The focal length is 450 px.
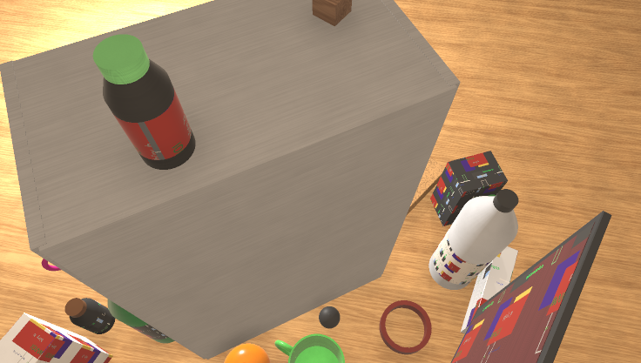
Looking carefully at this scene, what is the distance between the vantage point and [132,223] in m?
0.349

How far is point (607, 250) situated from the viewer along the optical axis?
92.4 centimetres

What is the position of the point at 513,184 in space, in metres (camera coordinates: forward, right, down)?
(0.998, 0.427, 0.006)

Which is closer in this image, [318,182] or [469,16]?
[318,182]

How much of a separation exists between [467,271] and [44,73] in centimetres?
67.7

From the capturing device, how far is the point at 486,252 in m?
0.700

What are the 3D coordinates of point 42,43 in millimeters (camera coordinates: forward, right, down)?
(1201, -744, -368)

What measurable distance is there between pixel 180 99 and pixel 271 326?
1.818ft

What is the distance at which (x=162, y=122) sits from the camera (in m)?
0.313

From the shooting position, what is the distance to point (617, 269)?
90.5 centimetres

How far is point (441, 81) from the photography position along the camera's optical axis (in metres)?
0.404

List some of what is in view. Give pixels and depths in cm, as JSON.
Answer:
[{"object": "box", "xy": [50, 354], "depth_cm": 65.0}, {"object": "ball", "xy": [329, 317], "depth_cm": 81.9}, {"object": "bottle", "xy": [144, 103], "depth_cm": 29.3}]

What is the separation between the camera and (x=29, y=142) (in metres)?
0.371

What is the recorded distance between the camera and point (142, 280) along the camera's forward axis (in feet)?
1.439

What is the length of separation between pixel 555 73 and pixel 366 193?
2.944ft

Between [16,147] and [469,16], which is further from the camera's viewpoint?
[469,16]

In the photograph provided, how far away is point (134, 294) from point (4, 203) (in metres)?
0.717

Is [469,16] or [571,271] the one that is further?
[469,16]
